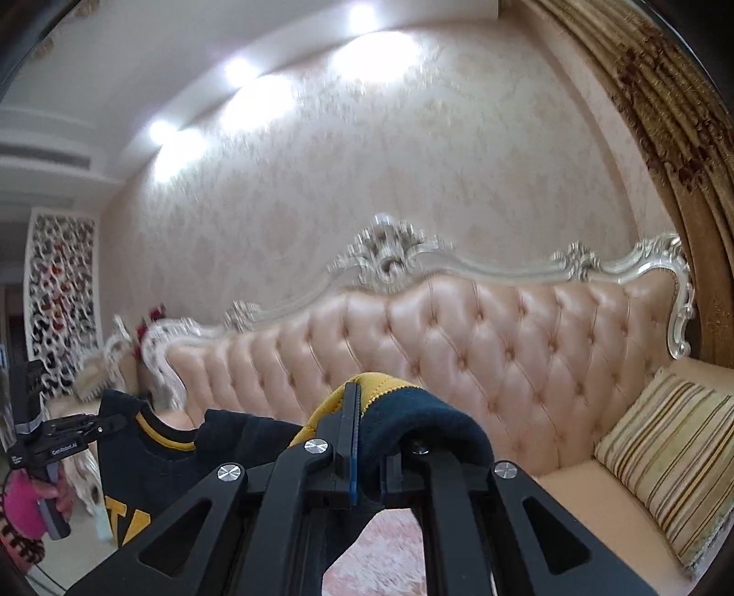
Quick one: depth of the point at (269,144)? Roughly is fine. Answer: around 116 centimeters
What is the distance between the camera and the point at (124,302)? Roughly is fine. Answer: around 157 centimeters
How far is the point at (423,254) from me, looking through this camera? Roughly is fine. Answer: around 92 centimeters
